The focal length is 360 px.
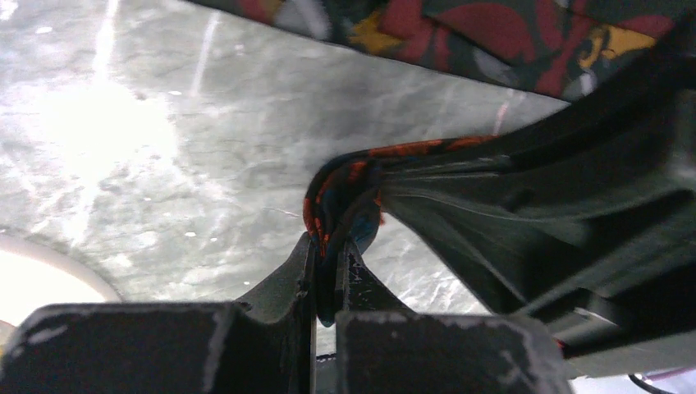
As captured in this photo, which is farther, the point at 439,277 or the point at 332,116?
the point at 439,277

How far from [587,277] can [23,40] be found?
18.0 cm

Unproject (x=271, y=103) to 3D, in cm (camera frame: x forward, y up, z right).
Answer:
(14.4, 3.9, -3.1)

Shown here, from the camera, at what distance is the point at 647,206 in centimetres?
7.0

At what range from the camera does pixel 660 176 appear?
0.203ft

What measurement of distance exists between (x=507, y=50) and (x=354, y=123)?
7.0 cm

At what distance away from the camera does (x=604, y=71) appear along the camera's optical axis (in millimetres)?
169

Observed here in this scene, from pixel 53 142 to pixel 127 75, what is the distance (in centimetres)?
3.9

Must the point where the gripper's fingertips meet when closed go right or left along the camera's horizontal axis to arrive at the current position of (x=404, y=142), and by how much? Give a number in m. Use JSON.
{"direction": "right", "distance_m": 0.033}

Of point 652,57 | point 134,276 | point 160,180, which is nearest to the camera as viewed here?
point 652,57

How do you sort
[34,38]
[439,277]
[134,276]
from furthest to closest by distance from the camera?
[439,277] > [134,276] > [34,38]

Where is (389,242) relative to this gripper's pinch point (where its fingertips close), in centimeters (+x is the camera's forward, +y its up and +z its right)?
(5.8, -0.8, 3.1)

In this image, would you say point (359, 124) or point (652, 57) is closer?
point (652, 57)

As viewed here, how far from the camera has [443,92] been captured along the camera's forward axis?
0.160 metres

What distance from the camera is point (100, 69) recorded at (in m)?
0.121

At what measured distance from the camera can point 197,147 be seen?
14.6 centimetres

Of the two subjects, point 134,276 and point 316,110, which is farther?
point 134,276

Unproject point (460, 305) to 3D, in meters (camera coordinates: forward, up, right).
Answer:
(0.264, -0.079, 0.085)

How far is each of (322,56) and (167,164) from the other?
0.078 m

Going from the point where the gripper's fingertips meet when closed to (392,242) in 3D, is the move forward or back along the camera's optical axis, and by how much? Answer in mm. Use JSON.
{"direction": "forward", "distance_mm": 58}

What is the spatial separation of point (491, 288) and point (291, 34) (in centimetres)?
12.4

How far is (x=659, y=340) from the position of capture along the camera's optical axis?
8.0 centimetres

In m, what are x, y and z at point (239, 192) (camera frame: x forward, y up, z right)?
(0.163, 0.003, -0.050)

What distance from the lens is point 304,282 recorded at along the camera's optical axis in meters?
0.091

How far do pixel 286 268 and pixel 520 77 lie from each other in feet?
0.441

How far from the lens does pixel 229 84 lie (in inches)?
5.32

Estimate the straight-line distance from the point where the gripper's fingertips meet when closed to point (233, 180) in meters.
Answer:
0.052
